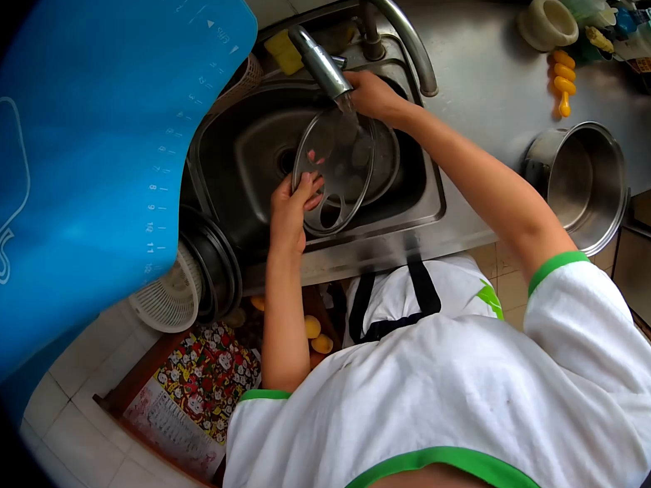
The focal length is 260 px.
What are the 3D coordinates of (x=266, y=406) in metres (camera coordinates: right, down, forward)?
(-0.077, 0.197, 0.260)

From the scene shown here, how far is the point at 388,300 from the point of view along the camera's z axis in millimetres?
385

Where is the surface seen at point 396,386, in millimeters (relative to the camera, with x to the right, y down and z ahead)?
(55, 118, 181)

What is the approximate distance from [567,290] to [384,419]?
0.183 metres

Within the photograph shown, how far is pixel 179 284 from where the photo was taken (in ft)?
1.830

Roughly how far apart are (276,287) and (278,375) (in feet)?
0.424

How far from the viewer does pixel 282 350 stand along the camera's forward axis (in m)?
0.338

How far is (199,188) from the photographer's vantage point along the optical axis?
1.872 feet

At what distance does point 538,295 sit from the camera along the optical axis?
0.165 metres

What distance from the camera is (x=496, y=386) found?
0.131 m

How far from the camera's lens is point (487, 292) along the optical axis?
354 mm

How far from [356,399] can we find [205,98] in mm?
235

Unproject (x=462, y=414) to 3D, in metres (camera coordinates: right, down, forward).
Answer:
(0.092, 0.124, 0.133)

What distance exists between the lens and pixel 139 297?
0.538 meters

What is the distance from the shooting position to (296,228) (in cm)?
35.6

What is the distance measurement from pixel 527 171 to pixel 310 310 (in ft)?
2.196
